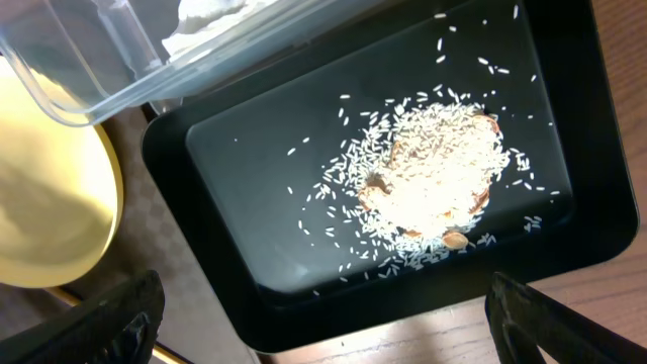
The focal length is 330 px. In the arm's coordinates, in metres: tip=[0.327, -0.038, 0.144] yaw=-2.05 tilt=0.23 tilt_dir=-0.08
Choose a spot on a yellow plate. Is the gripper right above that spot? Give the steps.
Yellow plate: pixel (62, 187)
Where the gripper would land: (339, 183)
Error right in the picture ~ -0.230 m
Error up in the picture ~ -0.011 m
Picture right, in the arm's axes = (cos(yaw), sin(yaw)) = (cos(-2.05), sin(-2.05)) = (-0.461, -0.887)
Picture up, in the arm's axes = (-sin(yaw), cos(yaw)) = (0.887, -0.461)
Move = error right * picture right + error up * picture up = -0.230 * (-0.461, -0.887) + (-0.011) * (0.887, -0.461) = (0.096, 0.209) m
Target = tip + move = (0.327, -0.038) + (0.096, 0.209) = (0.423, 0.171) m
Distance to move = sqrt(0.096**2 + 0.209**2) = 0.230 m
Lined up (within 0.02 m)? 0.230 >= 0.02, so no
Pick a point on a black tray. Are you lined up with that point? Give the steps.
Black tray: pixel (218, 143)
Where the gripper would land: (339, 183)
Error right in the picture ~ -0.091 m
Error up in the picture ~ 0.028 m
Picture right, in the arm's axes = (cos(yaw), sin(yaw)) = (cos(-2.05), sin(-2.05)) = (-0.461, -0.887)
Picture up, in the arm's axes = (-sin(yaw), cos(yaw)) = (0.887, -0.461)
Move = error right * picture right + error up * picture up = -0.091 * (-0.461, -0.887) + 0.028 * (0.887, -0.461) = (0.067, 0.068) m
Target = tip + move = (0.327, -0.038) + (0.067, 0.068) = (0.394, 0.030) m
Distance to move = sqrt(0.067**2 + 0.068**2) = 0.095 m
Lined up (within 0.02 m)? 0.095 >= 0.02, so no
